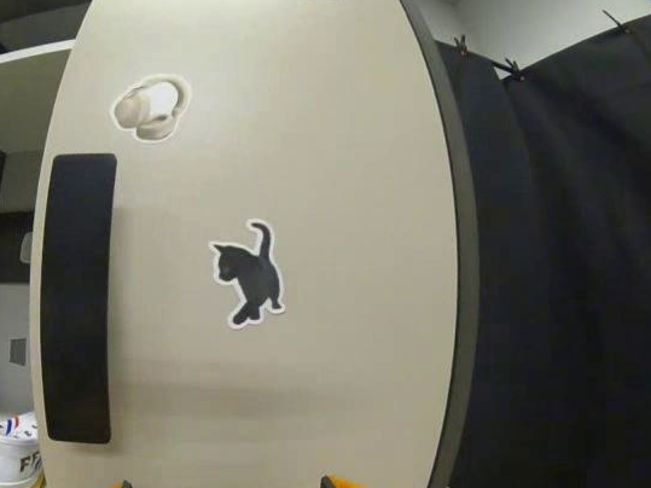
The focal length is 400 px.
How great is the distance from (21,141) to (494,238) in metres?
0.940

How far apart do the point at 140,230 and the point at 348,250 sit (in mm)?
108

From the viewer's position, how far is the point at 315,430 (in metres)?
0.186

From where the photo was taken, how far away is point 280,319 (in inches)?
7.41

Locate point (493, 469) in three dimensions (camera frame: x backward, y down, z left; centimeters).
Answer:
(-73.5, 57.6, -46.2)

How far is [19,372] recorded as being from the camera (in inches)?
15.76

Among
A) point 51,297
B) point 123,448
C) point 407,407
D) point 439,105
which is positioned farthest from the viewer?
point 439,105

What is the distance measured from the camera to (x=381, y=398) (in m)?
0.201

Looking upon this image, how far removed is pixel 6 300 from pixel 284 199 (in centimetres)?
50.0

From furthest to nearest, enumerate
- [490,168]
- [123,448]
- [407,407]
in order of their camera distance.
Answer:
1. [490,168]
2. [407,407]
3. [123,448]

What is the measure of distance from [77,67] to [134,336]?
0.186m

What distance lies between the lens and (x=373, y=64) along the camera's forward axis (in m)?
0.243

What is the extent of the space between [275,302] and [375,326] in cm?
5.8

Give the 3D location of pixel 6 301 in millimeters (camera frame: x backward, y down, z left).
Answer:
(-415, 79, 459)

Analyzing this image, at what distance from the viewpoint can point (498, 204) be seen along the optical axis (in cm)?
87.0

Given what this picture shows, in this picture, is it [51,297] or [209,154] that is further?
[209,154]

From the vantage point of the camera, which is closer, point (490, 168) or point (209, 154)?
point (209, 154)

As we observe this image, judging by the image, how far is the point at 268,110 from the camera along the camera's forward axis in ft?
0.681

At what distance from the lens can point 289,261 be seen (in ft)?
0.639

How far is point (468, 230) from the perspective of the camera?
0.240 meters

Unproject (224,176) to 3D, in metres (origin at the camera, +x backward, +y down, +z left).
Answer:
(-0.191, -0.040, 0.050)

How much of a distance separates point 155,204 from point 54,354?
95 mm
